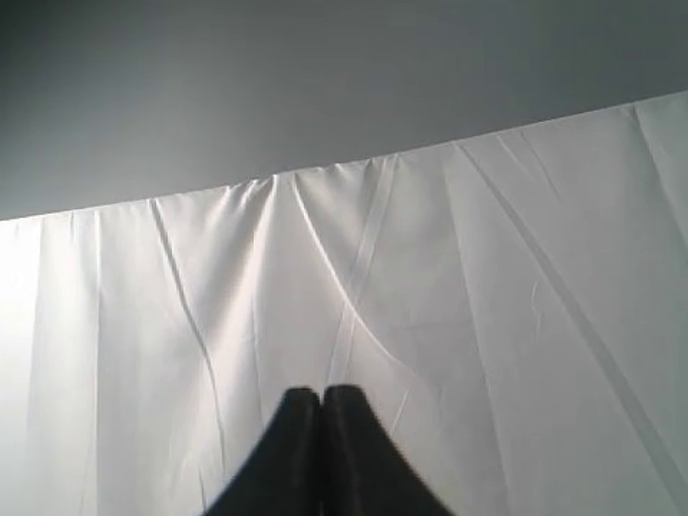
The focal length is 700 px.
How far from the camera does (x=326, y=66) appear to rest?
1276mm

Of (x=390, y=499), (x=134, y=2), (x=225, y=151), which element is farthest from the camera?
(x=134, y=2)

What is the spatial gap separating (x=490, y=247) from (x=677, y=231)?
0.699ft

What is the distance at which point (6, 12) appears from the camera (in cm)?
164.7

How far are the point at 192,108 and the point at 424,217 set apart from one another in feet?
1.974

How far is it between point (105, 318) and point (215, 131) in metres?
0.418

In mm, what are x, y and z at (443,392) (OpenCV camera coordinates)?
(122, 164, 872)

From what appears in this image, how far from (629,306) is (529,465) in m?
0.217

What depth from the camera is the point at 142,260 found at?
1.107 metres

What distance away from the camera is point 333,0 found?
1.326 metres

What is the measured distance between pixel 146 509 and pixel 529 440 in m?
0.506

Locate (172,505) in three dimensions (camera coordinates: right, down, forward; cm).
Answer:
(-22.6, 32.6, 93.5)

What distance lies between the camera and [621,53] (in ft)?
3.601

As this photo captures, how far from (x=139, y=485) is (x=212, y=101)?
2.347 feet

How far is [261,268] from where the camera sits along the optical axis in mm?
1026

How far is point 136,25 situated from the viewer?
148.3 cm

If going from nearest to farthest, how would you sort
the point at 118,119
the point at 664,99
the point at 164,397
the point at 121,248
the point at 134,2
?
the point at 664,99 < the point at 164,397 < the point at 121,248 < the point at 118,119 < the point at 134,2

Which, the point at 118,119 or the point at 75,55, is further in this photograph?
the point at 75,55

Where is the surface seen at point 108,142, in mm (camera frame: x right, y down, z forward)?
(-467, -229, 1386)

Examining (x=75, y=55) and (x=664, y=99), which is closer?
(x=664, y=99)

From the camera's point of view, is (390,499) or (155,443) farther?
(155,443)

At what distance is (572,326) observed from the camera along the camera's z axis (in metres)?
0.847

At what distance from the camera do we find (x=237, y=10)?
140.1 centimetres
